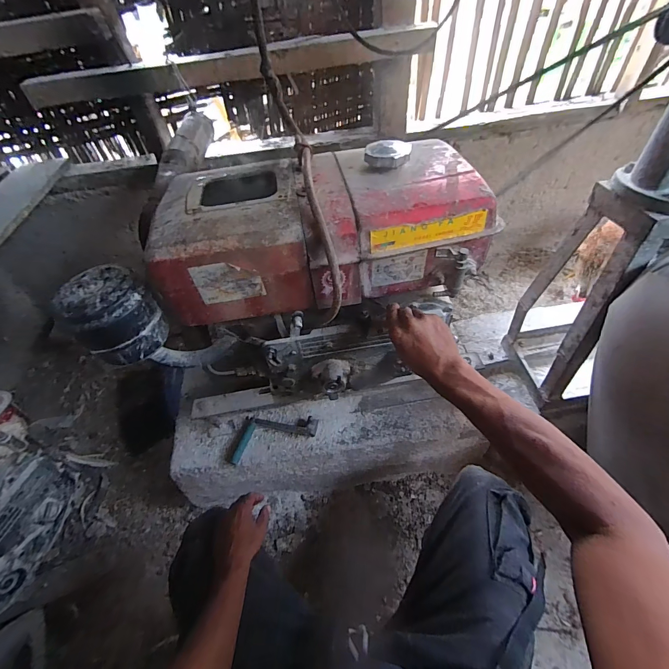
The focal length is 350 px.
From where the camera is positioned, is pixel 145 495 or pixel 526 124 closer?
pixel 145 495

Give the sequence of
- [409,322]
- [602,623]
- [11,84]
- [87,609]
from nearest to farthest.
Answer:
[602,623]
[409,322]
[87,609]
[11,84]

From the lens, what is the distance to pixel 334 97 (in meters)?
1.007

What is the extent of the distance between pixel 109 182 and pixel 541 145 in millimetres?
1340

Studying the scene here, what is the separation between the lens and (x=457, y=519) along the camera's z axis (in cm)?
58.3

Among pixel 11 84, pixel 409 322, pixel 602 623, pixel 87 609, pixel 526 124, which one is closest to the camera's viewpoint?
pixel 602 623

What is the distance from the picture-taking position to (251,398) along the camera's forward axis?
76.6 centimetres

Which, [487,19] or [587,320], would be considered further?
[487,19]

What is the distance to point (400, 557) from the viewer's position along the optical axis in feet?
2.606

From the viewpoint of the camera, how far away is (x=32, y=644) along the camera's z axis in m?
0.727

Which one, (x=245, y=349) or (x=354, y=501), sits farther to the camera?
(x=354, y=501)

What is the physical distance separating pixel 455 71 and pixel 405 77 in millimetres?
187

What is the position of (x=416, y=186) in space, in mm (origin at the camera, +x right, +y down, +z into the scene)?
(111, -200, 466)

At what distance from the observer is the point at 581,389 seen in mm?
843

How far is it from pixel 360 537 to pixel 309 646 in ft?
1.172

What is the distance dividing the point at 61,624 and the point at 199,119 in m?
1.192

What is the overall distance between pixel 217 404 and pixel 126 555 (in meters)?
0.465

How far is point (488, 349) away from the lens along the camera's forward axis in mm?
945

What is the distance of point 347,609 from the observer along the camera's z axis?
739 mm

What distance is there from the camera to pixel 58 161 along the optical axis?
3.432 feet

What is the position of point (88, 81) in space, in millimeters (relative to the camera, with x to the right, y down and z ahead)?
(-603, -622, 847)

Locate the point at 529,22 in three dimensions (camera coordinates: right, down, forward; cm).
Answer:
(52.2, -83.6, 92.4)

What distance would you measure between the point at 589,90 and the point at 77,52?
4.691 feet
